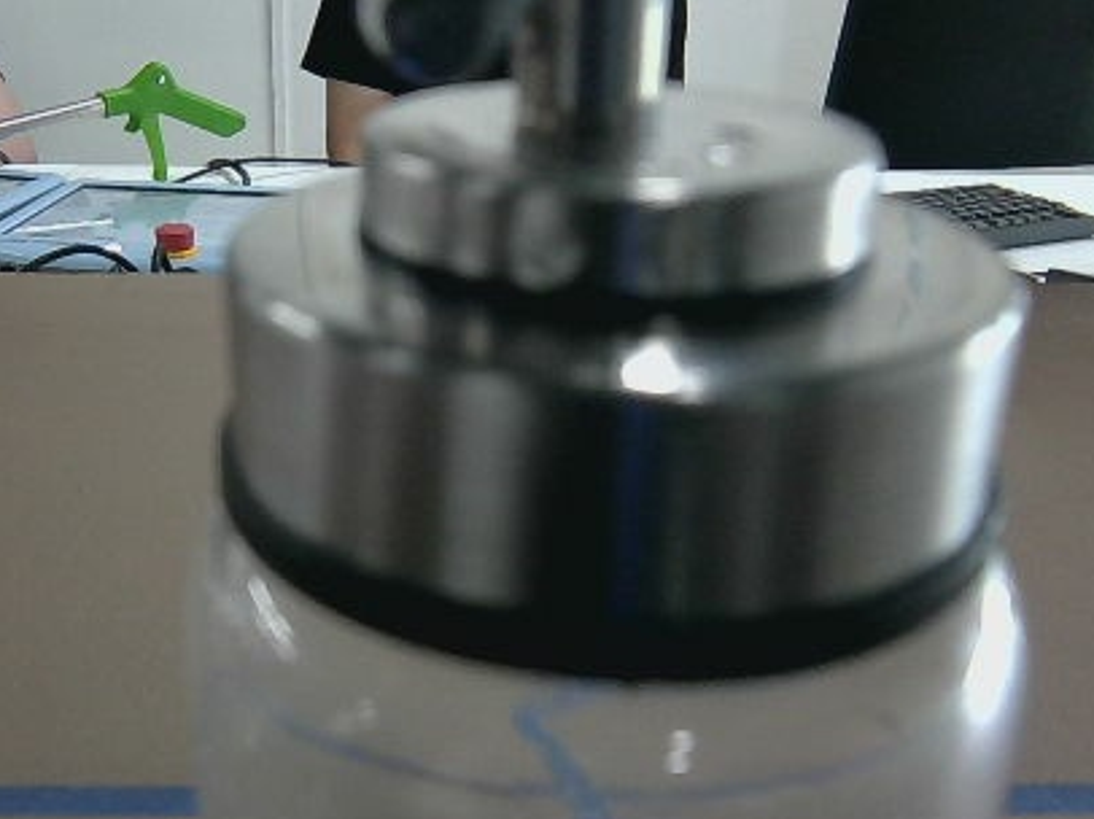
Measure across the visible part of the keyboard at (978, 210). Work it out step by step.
True span ≈ 15.8 cm
Edges: (908, 191), (1082, 239)
Apparent span = sqrt((1082 - 908)^2 + (239 - 191)^2) = 180 px
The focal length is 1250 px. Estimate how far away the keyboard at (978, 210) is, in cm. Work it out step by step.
Depth = focal length * true span / apparent span = 1250 * 15.8 / 180 = 109.7 cm
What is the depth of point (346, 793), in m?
0.27
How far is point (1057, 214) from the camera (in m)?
1.13
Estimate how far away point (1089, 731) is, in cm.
32.7
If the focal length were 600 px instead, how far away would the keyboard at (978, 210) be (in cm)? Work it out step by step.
Depth = focal length * true span / apparent span = 600 * 15.8 / 180 = 52.7 cm
